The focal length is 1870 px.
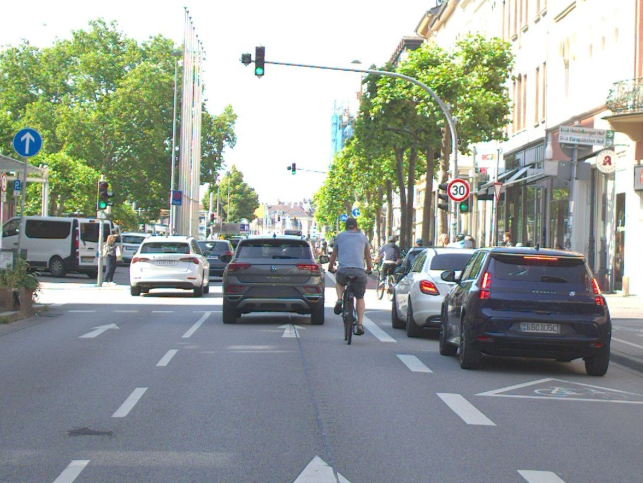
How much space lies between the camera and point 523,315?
21983mm

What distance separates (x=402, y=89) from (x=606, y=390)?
121ft

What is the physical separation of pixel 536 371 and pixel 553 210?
1907 inches

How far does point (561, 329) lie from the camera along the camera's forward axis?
72.4 ft

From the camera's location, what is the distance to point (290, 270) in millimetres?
31482

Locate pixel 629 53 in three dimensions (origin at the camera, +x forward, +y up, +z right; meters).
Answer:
(57.15, 5.67, 9.37)

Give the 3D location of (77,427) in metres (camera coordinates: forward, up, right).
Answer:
(15.04, -1.49, -1.96)

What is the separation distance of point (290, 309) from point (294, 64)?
836 inches

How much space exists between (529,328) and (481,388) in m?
2.57

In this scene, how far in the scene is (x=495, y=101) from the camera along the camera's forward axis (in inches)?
2195

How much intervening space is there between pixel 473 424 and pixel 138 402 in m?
3.23

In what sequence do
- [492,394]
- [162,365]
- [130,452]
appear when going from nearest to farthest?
1. [130,452]
2. [492,394]
3. [162,365]

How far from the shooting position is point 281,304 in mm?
31462

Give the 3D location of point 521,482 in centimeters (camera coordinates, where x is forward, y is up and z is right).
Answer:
(1223, -156, 131)

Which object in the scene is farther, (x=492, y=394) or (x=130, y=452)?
(x=492, y=394)

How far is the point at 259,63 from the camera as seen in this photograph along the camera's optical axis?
5179 centimetres

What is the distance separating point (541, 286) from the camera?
22.2m

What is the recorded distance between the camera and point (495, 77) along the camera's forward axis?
180 feet

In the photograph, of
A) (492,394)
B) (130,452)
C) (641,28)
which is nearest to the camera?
(130,452)

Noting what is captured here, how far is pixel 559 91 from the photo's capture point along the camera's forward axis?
2795 inches

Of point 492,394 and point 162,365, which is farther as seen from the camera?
point 162,365

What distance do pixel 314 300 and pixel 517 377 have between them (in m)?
10.2
